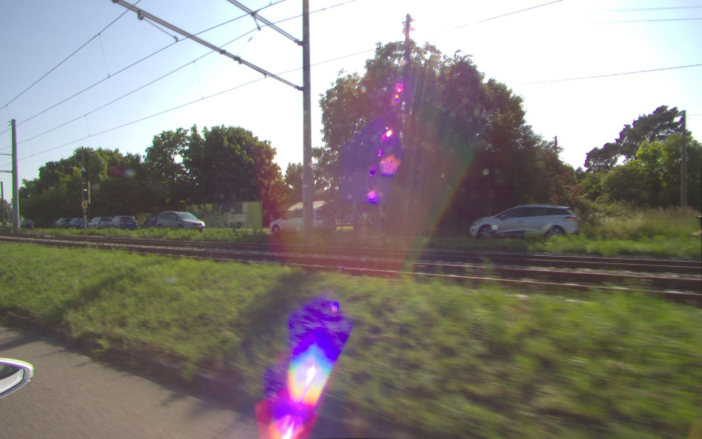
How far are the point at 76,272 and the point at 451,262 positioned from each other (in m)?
7.79

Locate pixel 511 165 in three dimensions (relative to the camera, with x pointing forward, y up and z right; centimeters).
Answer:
(1697, 275, 757)

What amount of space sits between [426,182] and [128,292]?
1588cm

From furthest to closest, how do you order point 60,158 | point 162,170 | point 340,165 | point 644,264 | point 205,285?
point 60,158, point 162,170, point 340,165, point 644,264, point 205,285

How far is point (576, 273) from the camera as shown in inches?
262

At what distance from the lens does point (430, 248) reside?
1127 cm

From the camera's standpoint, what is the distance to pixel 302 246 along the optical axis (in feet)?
41.8

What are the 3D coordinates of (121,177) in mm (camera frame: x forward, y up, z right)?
(51402, 6747, -32966)

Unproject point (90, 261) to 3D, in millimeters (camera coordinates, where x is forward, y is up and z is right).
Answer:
(7314, -699, -5308)

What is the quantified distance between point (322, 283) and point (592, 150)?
8767 centimetres

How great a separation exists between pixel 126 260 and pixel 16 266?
343 centimetres

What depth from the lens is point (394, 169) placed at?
67.7ft

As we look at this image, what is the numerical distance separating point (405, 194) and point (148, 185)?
4438 centimetres

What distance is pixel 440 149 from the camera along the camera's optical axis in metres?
18.8

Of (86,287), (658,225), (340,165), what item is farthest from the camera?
(340,165)

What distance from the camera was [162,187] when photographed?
50012 mm

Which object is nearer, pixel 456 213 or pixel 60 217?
pixel 456 213

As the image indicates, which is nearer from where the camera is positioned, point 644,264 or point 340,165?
point 644,264

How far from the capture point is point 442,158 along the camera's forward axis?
1892 centimetres

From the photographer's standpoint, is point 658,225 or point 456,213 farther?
point 456,213

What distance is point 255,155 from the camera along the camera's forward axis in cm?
5658

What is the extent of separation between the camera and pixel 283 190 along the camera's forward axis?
61.9 meters

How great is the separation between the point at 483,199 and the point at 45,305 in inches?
717
